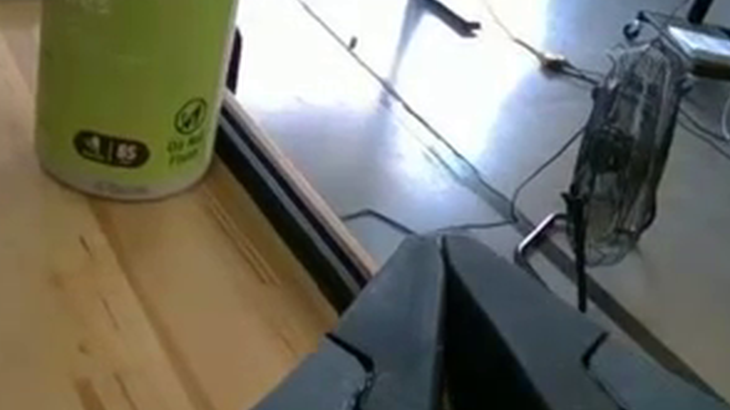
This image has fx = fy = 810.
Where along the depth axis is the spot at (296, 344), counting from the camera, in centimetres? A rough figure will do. approx. 41 cm
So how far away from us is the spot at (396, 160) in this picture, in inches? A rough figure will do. approx. 87 in
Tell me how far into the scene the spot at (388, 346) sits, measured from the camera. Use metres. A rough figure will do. approx. 0.07 m
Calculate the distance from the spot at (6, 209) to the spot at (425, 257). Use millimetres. approx. 396 mm
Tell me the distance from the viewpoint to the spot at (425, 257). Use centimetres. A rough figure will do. approx. 10 cm
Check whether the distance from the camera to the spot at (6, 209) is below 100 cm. yes
